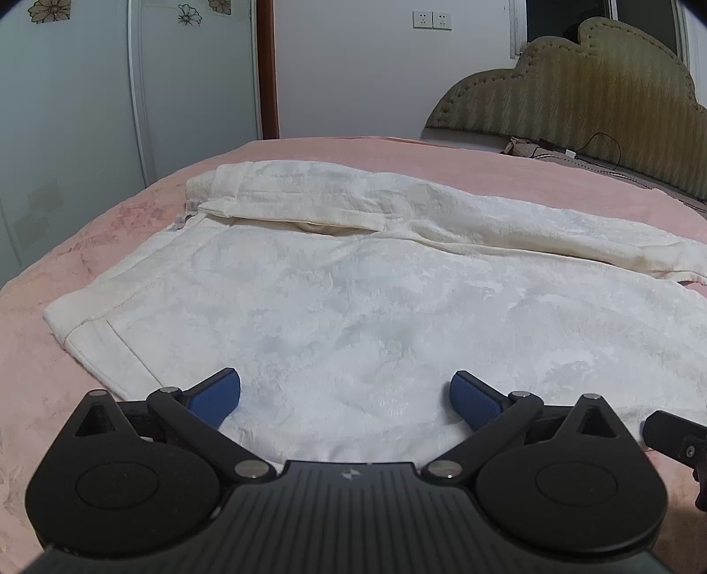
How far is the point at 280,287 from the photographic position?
0.742 feet

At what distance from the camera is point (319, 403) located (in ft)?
0.479

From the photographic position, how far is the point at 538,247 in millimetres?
251

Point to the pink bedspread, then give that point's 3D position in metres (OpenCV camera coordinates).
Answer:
(89, 230), at (-0.328, -0.086, 0.318)

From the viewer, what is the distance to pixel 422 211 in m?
0.288

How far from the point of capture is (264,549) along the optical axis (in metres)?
0.040

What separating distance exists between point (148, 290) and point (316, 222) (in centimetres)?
15.7

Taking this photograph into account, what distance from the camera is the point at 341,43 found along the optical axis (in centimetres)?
133.0

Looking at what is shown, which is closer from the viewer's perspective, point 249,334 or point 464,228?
point 249,334

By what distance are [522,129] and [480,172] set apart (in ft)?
3.550

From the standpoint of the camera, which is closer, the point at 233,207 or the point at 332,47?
the point at 233,207

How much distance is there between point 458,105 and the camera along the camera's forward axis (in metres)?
1.290

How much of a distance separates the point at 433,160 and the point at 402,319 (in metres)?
0.457

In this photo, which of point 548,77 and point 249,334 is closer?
point 249,334

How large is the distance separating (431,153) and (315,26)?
4.577 ft

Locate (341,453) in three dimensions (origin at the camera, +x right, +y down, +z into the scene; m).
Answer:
(-0.003, 0.063, 0.125)

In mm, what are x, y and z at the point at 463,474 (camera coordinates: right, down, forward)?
(24, 37, 59)

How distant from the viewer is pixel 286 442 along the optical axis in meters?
0.128
